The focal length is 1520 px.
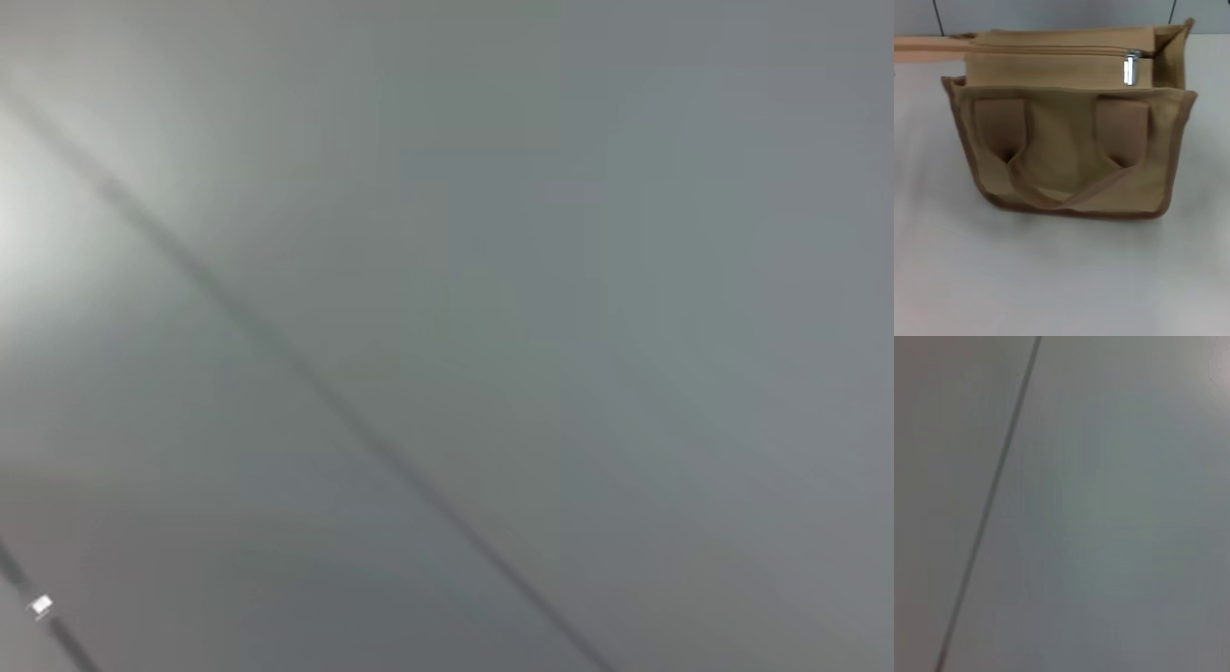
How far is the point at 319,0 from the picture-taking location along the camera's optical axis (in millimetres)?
624

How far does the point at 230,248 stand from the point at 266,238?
3.1 centimetres

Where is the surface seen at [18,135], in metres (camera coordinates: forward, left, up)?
(0.836, 0.235, 0.110)

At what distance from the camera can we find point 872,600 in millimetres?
545

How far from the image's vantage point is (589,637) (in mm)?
663

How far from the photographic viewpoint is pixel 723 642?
606mm

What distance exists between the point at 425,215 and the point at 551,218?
6.9 cm

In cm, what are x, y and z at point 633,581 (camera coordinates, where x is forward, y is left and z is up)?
(63.0, -7.6, -10.1)

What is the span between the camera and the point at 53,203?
839 mm

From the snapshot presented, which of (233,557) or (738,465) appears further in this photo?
(233,557)

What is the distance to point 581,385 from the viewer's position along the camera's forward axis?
0.603 metres

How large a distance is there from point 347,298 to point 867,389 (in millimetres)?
258

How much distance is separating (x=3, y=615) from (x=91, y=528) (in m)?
0.191

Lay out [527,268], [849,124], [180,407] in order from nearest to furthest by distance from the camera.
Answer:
[849,124] < [527,268] < [180,407]

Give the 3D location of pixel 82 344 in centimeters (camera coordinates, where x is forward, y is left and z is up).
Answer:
(87.8, 21.0, -0.5)

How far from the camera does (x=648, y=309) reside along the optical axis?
56.3cm

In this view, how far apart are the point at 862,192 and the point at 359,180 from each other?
0.772 ft

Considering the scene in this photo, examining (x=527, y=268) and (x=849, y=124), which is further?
(x=527, y=268)

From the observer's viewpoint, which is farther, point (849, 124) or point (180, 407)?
point (180, 407)

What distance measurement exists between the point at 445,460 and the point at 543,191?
0.161m

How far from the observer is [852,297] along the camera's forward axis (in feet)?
1.643

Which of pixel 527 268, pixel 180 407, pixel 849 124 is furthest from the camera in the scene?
pixel 180 407

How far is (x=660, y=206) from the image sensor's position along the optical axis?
541 mm
